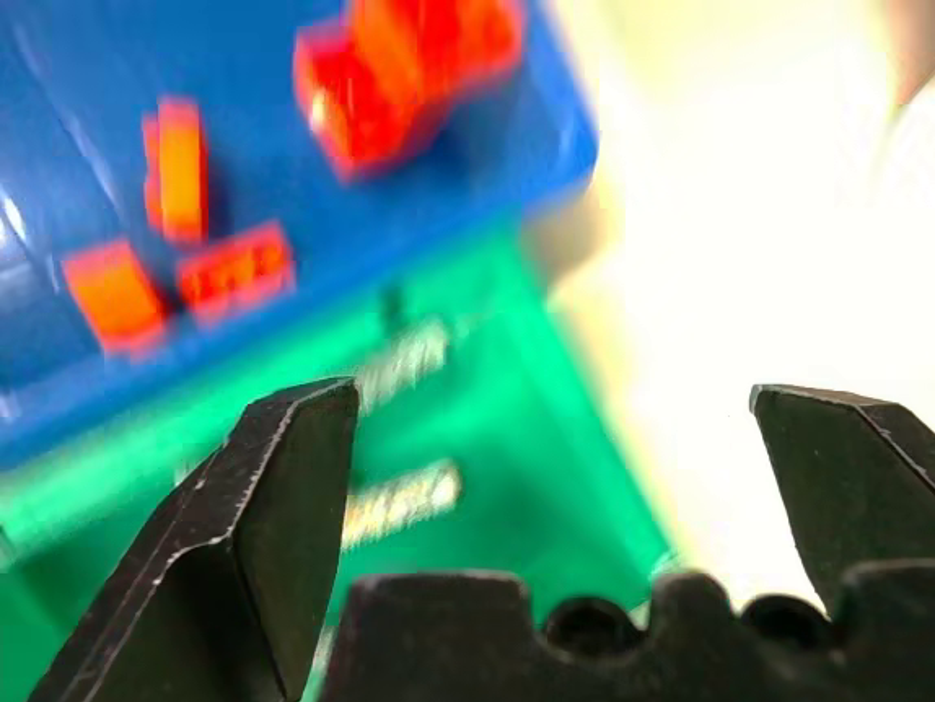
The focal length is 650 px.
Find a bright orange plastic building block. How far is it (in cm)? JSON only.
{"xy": [109, 285], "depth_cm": 18.1}
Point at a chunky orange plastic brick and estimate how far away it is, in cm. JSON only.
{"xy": [245, 269], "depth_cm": 19.4}
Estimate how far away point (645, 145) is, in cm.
26.7
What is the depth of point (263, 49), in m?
0.21
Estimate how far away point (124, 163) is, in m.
0.20
